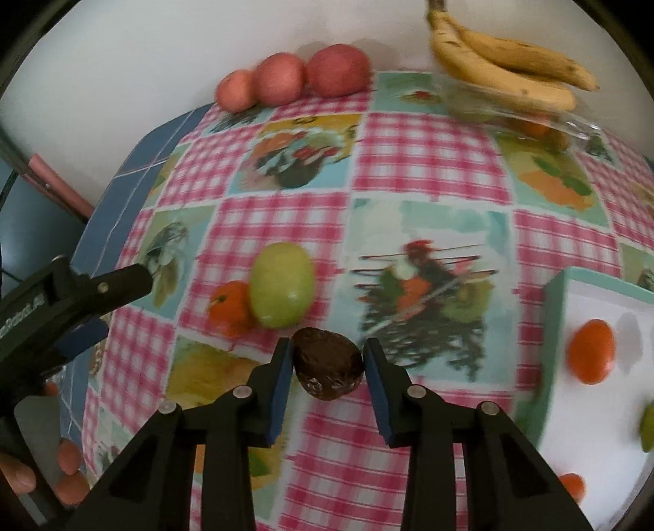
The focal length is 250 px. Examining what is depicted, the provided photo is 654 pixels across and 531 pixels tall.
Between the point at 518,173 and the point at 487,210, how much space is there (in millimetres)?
59

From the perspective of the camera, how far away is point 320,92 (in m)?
0.238

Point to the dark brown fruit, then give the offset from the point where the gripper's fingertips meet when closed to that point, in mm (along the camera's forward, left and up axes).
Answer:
(329, 364), offset (-21, -1, -1)

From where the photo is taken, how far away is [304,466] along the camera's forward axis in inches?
4.71

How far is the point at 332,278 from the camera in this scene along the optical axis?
15.9 centimetres

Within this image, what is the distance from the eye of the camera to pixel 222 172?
230 millimetres

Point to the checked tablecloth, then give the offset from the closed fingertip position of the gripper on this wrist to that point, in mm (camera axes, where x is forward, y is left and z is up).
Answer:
(429, 159), offset (41, -81, 132)

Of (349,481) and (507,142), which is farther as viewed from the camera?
(507,142)

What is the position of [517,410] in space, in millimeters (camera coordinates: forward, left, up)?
(99, -111, -76)

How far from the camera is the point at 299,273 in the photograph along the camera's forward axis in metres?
0.133

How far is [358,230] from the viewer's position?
0.544ft

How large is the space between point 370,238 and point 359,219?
0.055 ft

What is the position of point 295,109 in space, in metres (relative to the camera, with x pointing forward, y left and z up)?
(0.253, 0.037, 0.209)

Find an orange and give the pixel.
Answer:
(592, 351)

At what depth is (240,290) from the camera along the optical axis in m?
0.146

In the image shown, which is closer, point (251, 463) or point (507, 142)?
point (251, 463)

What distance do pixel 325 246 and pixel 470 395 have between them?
0.131 m

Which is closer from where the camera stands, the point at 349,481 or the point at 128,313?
the point at 349,481

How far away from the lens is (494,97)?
12.8 cm

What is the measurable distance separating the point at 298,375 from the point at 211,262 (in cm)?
12.7
